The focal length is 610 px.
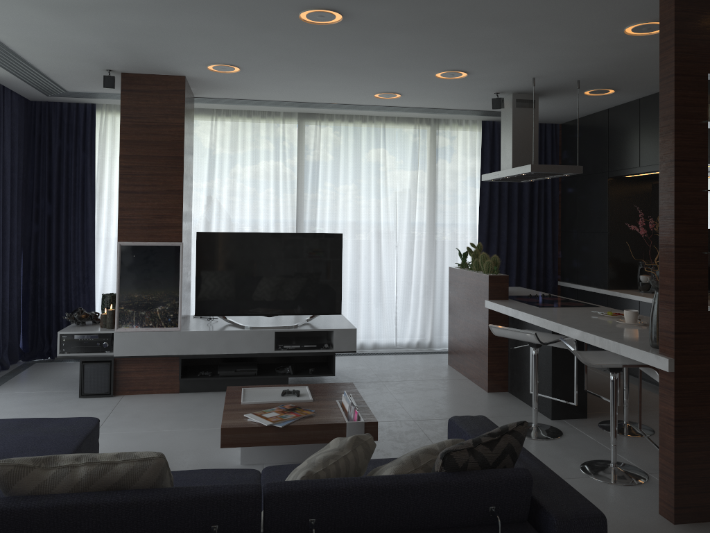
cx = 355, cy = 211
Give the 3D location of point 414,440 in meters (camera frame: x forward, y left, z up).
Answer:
(3.89, -0.38, -1.45)

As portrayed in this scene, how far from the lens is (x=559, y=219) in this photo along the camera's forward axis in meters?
6.99

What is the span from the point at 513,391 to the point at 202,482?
316 centimetres

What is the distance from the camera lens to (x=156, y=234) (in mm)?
4894

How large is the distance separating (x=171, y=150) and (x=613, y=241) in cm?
425

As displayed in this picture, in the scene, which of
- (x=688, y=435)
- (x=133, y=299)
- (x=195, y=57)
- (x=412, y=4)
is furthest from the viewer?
(x=133, y=299)

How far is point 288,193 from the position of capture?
6600 mm

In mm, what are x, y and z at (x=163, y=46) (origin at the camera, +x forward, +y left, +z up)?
(4137, 1295, 1118)

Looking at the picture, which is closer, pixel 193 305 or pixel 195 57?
pixel 195 57

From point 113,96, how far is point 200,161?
1089 millimetres

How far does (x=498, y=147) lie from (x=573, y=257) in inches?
57.3

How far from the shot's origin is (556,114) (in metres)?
6.45

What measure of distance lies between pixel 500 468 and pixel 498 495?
16cm

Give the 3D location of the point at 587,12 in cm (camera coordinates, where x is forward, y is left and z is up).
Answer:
(339, -129, 110)

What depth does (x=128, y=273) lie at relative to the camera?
484cm

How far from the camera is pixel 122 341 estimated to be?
15.7ft

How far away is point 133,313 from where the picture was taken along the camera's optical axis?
4.82 m

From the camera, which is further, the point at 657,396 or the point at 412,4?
the point at 657,396

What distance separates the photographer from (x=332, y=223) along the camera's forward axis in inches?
260

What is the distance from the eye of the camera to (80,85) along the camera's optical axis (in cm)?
536

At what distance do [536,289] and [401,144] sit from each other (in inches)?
87.7

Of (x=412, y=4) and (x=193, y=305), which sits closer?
(x=412, y=4)

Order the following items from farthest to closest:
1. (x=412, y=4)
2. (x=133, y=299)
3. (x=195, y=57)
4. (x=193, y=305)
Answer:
(x=193, y=305)
(x=133, y=299)
(x=195, y=57)
(x=412, y=4)
